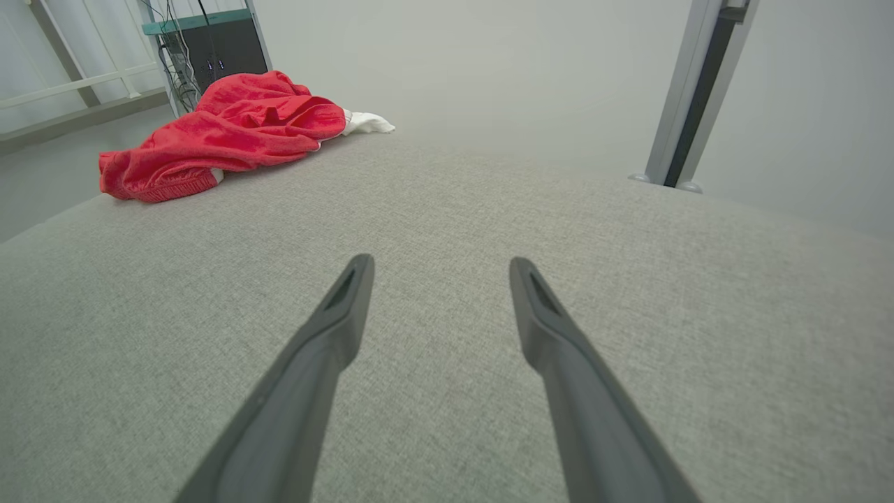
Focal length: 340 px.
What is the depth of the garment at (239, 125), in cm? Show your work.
Real size ≈ 25.1 cm
Edge pixels: (99, 170), (327, 98)
Apparent size = sqrt((327 - 99)^2 + (170 - 98)^2) = 239 px
Depth = focal length * real size / apparent size = 340 * 25.1 / 239 = 35.7 cm
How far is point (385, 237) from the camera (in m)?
0.25
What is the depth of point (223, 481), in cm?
5.0
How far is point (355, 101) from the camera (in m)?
0.85
